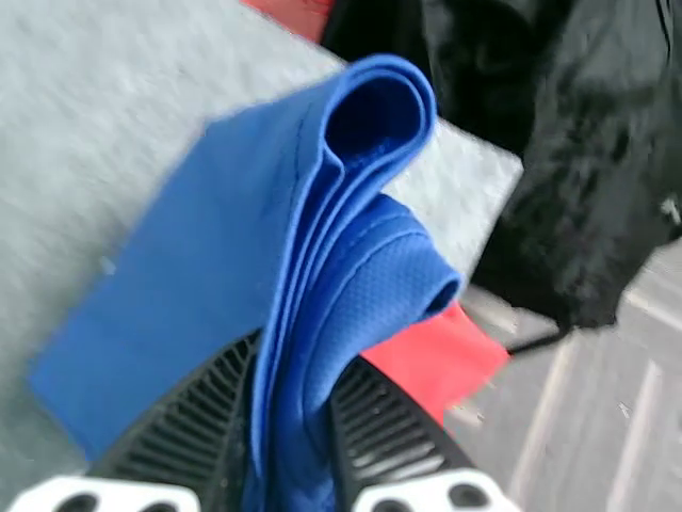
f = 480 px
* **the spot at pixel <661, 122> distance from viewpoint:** 483 millimetres
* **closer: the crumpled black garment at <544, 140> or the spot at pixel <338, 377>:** the spot at pixel <338, 377>
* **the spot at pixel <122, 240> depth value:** 317 millimetres
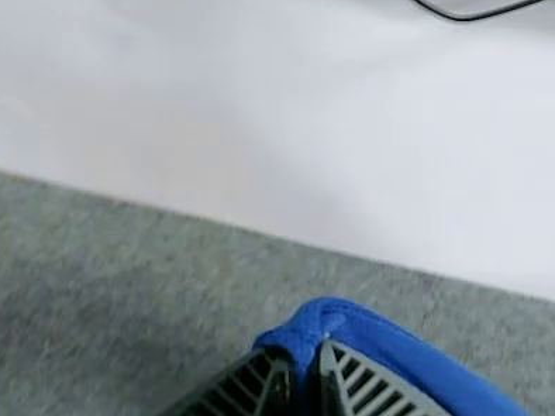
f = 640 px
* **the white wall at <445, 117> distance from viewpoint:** 392 millimetres
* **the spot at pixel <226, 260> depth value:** 465 millimetres
